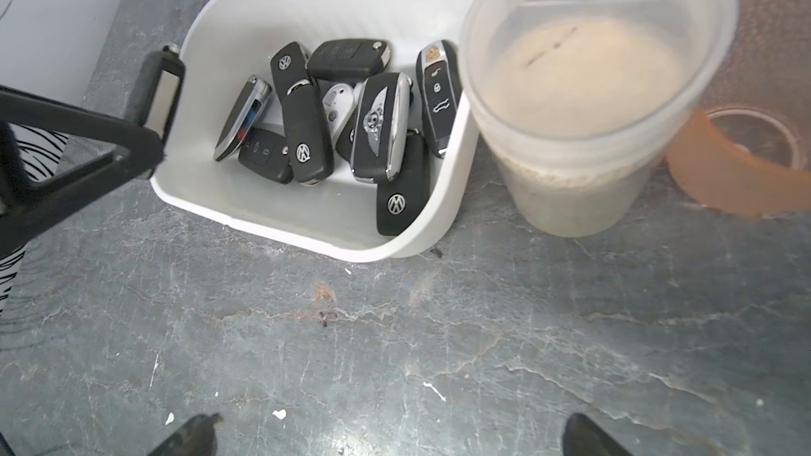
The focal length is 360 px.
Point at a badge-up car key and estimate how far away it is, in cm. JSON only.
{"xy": [381, 118], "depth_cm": 22.6}
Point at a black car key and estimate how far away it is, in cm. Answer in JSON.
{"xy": [402, 196], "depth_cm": 22.3}
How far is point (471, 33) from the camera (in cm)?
10.9
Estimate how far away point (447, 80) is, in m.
0.227
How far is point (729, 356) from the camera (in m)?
0.157
